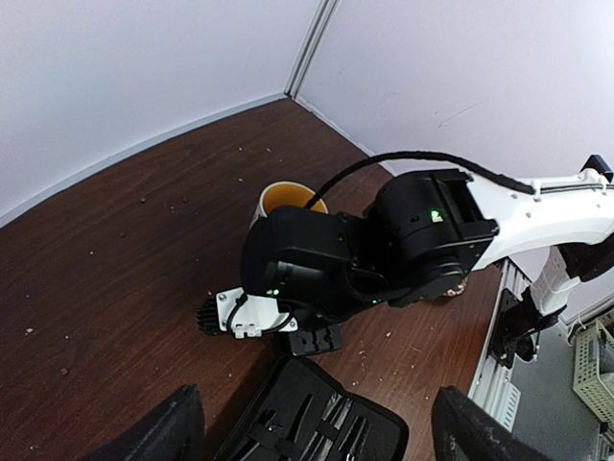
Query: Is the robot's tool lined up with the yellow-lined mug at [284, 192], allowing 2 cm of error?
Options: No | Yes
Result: No
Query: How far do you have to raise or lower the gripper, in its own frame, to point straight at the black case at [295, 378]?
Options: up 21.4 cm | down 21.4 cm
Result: down 21.4 cm
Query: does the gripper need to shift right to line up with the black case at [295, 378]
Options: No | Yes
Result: No
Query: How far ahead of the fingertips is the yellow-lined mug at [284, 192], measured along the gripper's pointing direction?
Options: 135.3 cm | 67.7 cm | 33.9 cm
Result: 33.9 cm
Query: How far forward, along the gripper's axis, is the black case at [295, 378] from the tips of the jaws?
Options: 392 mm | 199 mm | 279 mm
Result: 199 mm
